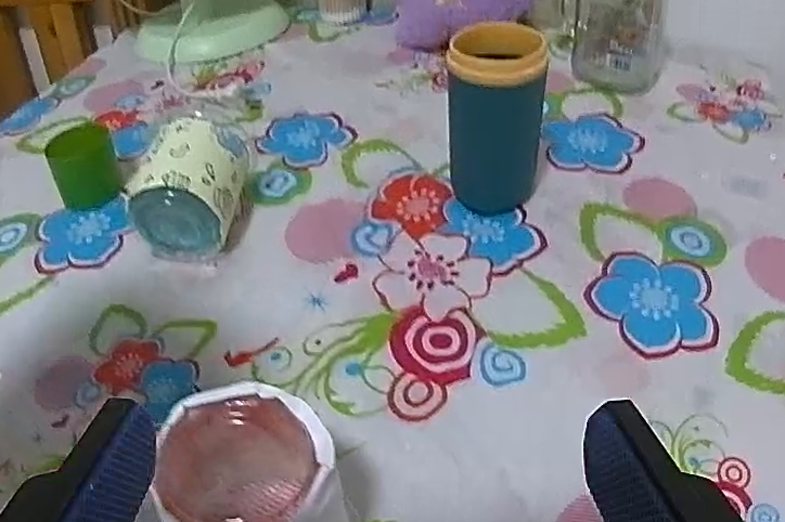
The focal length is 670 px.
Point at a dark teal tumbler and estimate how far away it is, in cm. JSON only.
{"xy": [496, 64], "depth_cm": 36.2}
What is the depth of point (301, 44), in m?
0.67
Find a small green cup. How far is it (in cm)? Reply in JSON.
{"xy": [80, 157], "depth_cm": 43.6}
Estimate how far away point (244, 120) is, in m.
0.55
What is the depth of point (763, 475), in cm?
25.9
